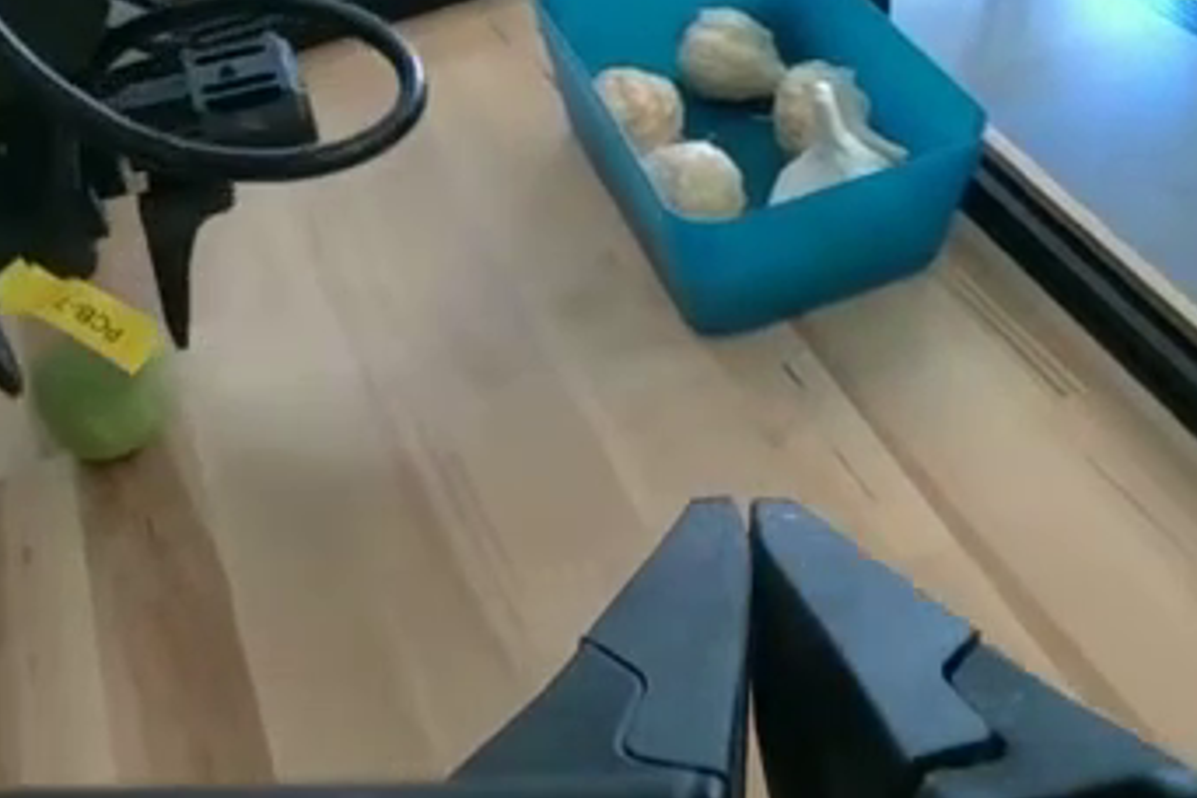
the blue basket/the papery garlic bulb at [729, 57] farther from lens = papery garlic bulb
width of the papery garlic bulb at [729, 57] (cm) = 4.4
